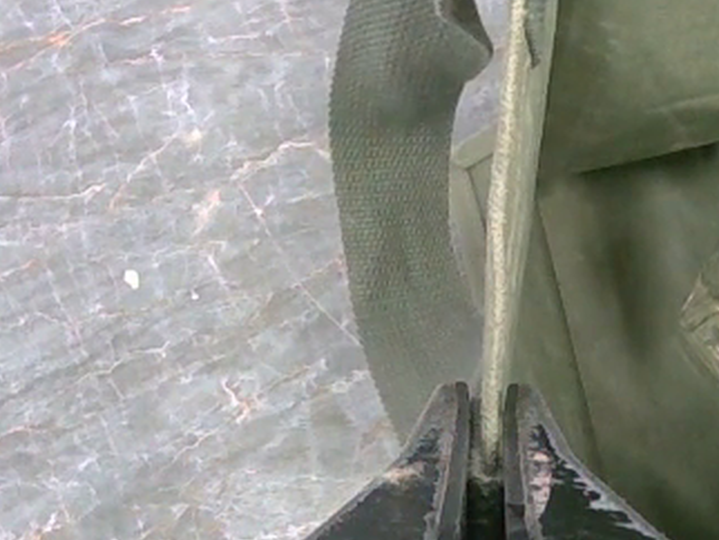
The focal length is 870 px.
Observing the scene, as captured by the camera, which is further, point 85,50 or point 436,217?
point 85,50

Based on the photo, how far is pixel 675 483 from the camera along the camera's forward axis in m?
0.370

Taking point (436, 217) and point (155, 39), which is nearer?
point (436, 217)

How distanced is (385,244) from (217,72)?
0.339 metres

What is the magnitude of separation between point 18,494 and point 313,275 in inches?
6.67

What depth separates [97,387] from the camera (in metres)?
0.444

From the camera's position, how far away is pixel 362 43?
159mm

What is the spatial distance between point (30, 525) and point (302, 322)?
0.154m

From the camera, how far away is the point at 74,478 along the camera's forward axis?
1.410ft

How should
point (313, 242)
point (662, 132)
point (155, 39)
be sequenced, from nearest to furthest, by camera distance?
point (662, 132)
point (313, 242)
point (155, 39)

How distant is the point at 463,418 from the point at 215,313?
332 mm

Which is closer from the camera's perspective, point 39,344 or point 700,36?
point 700,36

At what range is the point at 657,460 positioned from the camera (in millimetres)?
375

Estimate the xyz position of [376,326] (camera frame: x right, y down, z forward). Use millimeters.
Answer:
(4, 13, 197)

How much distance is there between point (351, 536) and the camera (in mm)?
86

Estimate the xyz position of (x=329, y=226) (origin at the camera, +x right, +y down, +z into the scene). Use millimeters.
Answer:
(-14, -22, 452)

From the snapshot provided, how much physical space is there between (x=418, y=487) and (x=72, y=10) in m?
0.492

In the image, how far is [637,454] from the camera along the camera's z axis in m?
0.378

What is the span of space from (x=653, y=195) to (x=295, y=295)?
18.2 cm

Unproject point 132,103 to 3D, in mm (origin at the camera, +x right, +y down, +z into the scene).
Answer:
(-120, -90, 498)

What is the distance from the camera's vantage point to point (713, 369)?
1.225 ft

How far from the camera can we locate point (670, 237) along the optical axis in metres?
0.398

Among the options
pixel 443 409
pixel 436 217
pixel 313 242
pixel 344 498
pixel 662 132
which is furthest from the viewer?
pixel 313 242
